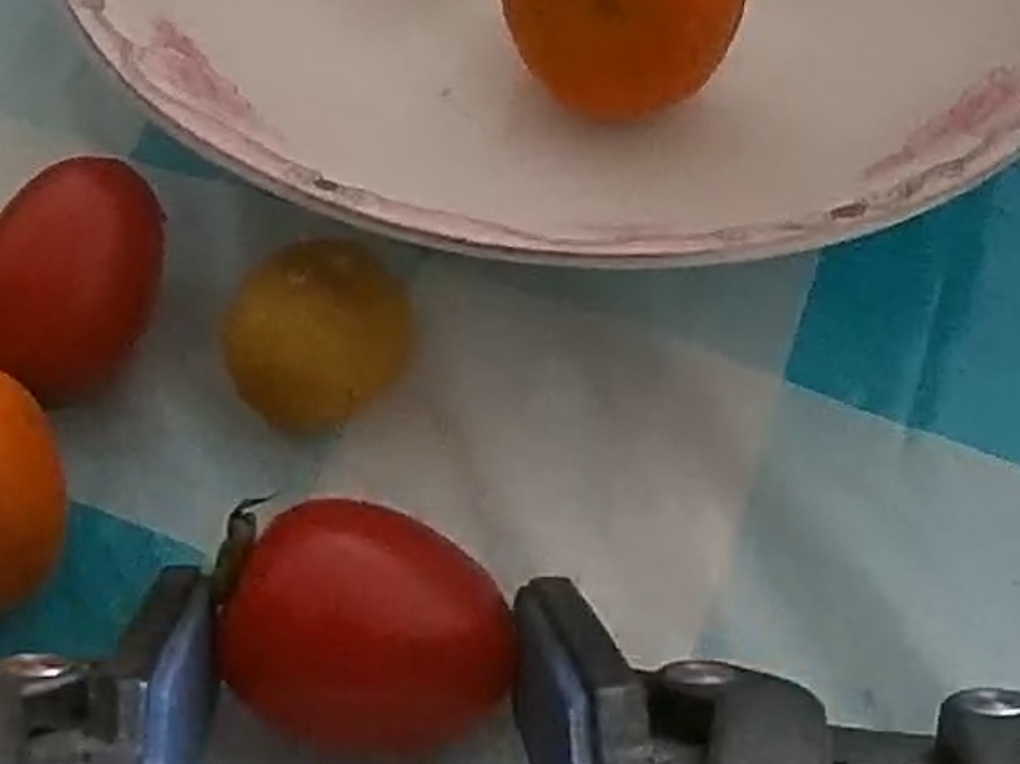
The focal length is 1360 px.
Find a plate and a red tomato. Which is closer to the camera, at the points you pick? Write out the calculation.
Plate: at (986, 158), depth ~ 16.3 cm
Red tomato: at (367, 628), depth ~ 13.3 cm
Compare the depths: 13.3 < 16.3
Closer: red tomato
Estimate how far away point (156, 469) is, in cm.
18.9
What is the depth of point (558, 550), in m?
0.177
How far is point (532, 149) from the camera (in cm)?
20.4
